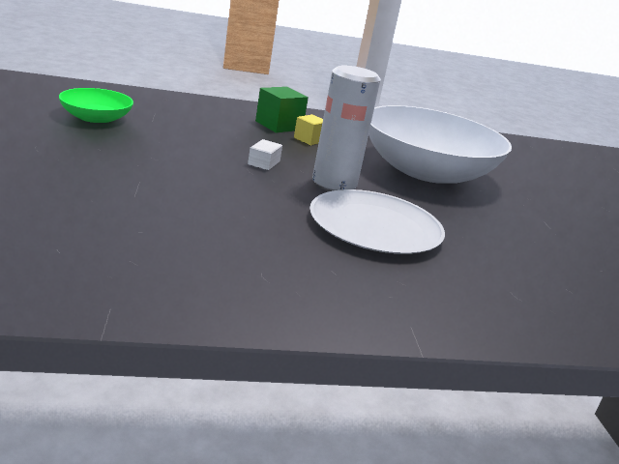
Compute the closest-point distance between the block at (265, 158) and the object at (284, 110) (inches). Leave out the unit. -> 4.0
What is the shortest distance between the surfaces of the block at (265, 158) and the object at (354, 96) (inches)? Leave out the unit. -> 2.0
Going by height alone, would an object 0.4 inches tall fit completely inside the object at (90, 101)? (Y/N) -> Y
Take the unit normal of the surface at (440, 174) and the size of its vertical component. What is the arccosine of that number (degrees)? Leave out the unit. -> 47
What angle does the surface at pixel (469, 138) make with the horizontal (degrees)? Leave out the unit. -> 59
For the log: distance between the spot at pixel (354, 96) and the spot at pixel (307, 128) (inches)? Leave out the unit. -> 7.3
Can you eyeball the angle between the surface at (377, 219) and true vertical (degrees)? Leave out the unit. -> 90
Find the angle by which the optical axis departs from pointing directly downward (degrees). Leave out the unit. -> 64
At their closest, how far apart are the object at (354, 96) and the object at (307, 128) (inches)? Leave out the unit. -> 3.9
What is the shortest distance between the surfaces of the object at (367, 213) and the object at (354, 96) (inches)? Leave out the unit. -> 0.4
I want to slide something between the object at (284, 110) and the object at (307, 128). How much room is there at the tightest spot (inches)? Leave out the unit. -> 0.8
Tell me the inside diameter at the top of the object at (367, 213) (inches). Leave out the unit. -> 5.3
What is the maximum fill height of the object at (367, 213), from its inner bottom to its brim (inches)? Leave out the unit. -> 0.3
